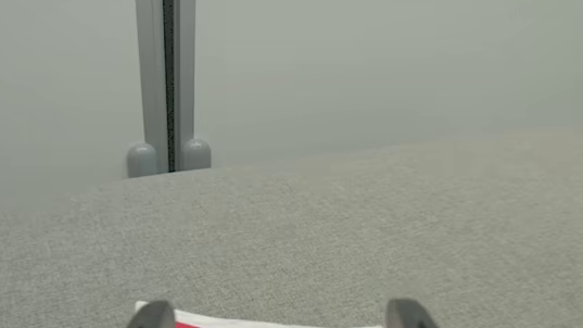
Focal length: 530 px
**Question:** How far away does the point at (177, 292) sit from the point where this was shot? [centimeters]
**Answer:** Roughly 27.2 cm.

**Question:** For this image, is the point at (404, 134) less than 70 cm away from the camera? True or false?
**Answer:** False.

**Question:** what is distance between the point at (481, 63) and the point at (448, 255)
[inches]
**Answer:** Roughly 25.5 in.

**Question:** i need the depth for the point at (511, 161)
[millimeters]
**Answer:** Roughly 485 mm.

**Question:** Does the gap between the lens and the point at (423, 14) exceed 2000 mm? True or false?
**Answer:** False.

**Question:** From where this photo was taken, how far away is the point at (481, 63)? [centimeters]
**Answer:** Roughly 90.0 cm.

